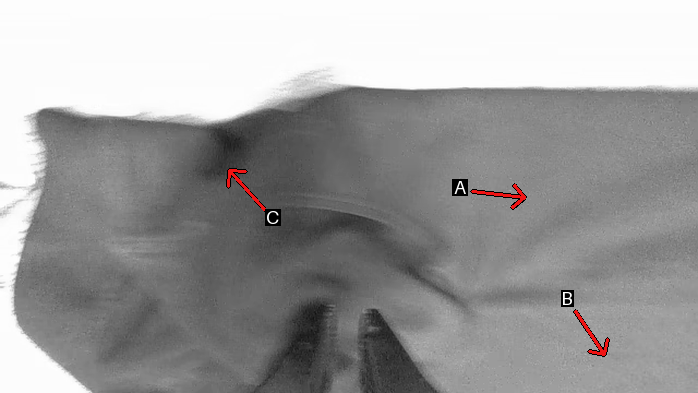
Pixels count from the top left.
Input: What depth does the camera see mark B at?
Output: Around 23.6cm.
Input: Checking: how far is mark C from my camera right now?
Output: About 20.2cm from the camera.
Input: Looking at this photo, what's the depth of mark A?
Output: Depth: 20.2cm.
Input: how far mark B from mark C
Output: About 27.1cm apart.
